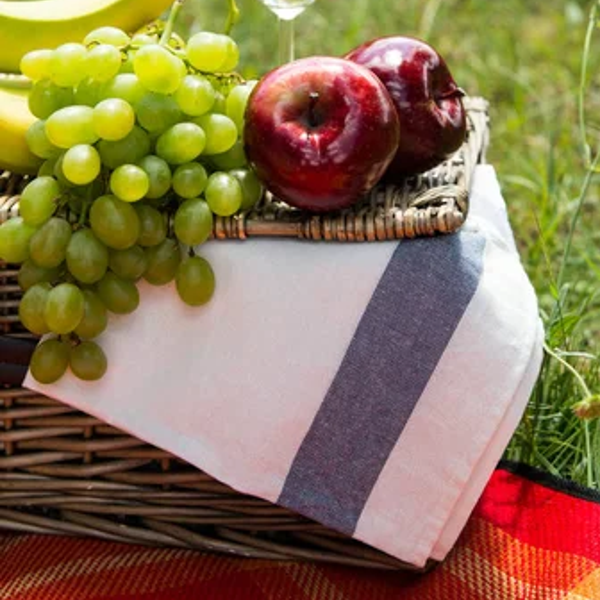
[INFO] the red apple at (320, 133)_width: 8 centimetres
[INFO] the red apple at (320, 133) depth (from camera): 98 centimetres
